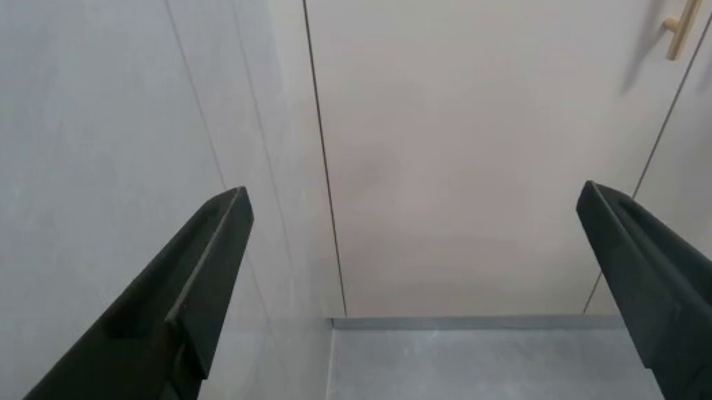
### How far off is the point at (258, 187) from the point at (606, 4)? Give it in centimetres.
Roughly 41.2 centimetres

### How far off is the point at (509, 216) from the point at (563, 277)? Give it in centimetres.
Roughly 17.5 centimetres

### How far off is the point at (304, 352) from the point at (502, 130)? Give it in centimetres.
Roughly 40.3 centimetres

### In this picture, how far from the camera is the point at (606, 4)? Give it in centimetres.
Roughly 46.2 centimetres

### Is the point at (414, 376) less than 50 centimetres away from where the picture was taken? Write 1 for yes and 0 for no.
0

